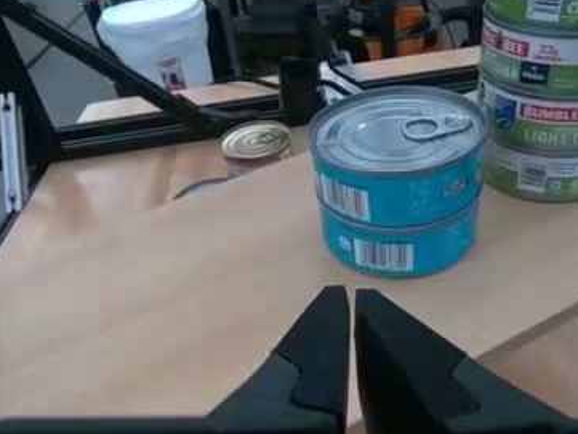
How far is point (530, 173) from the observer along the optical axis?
0.273m

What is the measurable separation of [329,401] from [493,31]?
24.3cm

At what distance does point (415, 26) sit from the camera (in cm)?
213.9

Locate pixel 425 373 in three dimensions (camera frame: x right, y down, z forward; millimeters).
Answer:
(18, 21, 68)

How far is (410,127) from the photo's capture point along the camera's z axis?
0.247m

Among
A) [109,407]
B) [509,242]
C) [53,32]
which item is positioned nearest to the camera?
[109,407]

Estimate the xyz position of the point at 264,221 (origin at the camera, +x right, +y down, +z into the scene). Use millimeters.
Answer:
(-14, 3, 310)

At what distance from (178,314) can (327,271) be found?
78 mm

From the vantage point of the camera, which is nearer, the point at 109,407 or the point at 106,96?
the point at 109,407

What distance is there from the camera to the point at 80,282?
0.293m

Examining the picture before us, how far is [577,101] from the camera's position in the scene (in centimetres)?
24.1

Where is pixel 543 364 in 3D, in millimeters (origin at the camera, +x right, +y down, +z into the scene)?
(183, 106, 365)

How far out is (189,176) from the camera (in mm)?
650

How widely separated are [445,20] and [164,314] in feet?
7.773

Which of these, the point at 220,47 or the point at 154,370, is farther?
the point at 220,47

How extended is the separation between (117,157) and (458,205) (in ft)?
1.922

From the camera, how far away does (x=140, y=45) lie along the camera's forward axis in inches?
94.41

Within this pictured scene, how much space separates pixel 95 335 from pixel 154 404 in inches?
2.26

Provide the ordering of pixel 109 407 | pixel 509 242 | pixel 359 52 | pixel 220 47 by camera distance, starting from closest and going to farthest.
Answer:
1. pixel 109 407
2. pixel 509 242
3. pixel 359 52
4. pixel 220 47

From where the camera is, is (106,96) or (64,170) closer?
(64,170)

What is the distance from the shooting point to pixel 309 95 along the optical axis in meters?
0.693

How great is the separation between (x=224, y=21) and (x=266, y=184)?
2.629m

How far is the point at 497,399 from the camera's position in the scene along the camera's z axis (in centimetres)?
6.1
